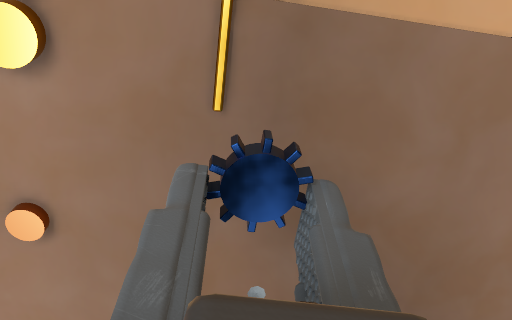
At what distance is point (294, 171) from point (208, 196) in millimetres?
29

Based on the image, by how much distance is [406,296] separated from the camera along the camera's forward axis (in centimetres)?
27.3

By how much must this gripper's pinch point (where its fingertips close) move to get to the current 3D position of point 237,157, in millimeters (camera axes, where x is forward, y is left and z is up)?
(-18, 5, 17)

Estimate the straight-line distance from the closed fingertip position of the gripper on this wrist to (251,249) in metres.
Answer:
0.103

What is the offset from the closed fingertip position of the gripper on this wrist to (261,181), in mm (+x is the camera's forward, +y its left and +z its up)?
(-14, -3, 9)

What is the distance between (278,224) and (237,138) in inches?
1.32

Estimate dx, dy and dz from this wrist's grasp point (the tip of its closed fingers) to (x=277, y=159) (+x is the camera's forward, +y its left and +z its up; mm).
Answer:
(-18, -8, 16)

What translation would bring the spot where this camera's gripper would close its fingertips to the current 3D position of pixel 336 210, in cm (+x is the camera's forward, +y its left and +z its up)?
(-2.2, -2.5, 0.1)

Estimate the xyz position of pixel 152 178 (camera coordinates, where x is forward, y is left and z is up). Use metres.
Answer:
(0.233, 0.054, -0.010)

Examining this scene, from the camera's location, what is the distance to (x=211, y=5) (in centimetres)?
19.4

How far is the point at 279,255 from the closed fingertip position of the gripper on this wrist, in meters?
0.108

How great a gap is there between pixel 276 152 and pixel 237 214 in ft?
0.081

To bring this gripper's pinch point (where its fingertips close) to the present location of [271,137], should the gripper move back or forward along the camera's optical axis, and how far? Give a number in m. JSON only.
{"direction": "back", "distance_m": 0.019}

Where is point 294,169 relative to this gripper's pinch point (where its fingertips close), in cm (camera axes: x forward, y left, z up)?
(-1.4, -1.3, 1.3)

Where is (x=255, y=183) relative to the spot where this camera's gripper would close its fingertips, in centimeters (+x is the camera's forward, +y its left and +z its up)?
(-1.4, -0.1, 0.8)

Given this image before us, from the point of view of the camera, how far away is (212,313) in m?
0.051

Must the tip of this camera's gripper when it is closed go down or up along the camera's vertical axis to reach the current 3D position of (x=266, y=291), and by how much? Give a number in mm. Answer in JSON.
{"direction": "down", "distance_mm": 63}

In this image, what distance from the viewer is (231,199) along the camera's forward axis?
145 mm

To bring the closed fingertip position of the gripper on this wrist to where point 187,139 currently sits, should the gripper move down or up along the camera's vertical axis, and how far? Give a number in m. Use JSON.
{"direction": "up", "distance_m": 0.026}

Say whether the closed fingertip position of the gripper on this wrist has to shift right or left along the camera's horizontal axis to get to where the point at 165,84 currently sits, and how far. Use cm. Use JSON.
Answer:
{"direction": "left", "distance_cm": 4.1}
